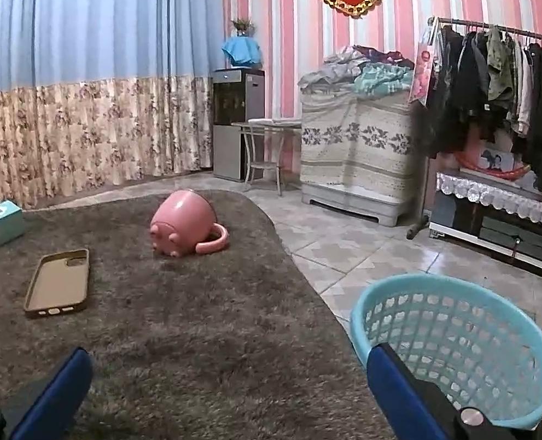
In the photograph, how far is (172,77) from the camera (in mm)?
2729

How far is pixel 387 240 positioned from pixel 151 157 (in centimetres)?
209.7

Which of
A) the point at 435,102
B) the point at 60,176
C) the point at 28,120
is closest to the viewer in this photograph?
the point at 435,102

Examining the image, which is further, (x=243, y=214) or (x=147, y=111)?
(x=147, y=111)

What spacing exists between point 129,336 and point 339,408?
7.45 inches

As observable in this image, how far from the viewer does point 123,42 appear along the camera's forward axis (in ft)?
7.58

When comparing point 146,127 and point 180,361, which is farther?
point 146,127

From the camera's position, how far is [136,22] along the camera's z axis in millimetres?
2325

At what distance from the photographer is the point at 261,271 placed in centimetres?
39.2

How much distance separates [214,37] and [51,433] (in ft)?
11.31

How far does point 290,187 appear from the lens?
278.9 centimetres

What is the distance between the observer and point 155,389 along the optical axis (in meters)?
0.22

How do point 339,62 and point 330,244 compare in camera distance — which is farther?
point 339,62

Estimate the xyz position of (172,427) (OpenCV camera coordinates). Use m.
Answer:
(-0.063, 0.138, 0.187)

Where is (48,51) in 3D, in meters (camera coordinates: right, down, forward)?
(-1.583, -1.310, 1.876)

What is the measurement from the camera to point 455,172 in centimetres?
188.4

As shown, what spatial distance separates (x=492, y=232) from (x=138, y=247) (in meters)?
1.94

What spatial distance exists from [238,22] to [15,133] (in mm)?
2147

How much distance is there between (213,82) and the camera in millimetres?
2925

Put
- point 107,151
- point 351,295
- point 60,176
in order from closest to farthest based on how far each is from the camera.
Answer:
point 351,295, point 60,176, point 107,151

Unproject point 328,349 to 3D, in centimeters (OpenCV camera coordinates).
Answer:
(5.2, 10.9, 27.1)

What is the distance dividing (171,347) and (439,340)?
36.1 centimetres

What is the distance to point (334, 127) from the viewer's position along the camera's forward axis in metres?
2.11
